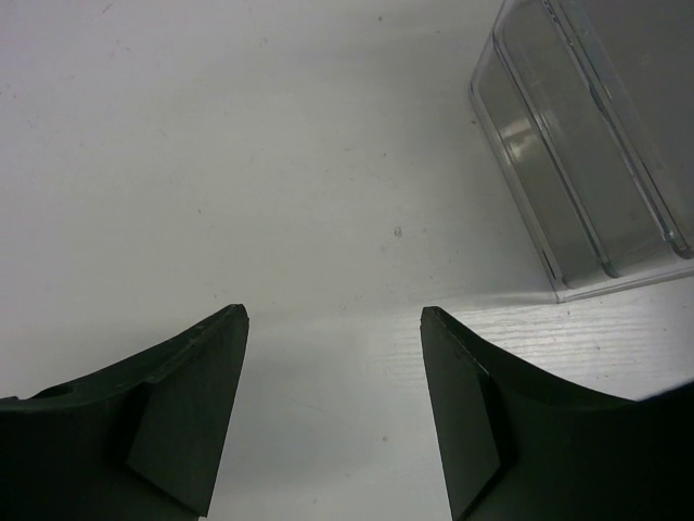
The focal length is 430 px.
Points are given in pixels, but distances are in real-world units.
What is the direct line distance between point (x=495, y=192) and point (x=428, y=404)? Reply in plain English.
Around 14.6cm.
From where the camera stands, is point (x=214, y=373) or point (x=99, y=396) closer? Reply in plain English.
That's point (x=99, y=396).
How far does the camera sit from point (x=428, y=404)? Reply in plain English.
Somewhere near 26.0cm.
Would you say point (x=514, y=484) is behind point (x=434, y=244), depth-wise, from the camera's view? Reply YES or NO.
NO
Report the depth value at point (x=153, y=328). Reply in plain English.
Roughly 27.4cm from the viewpoint.
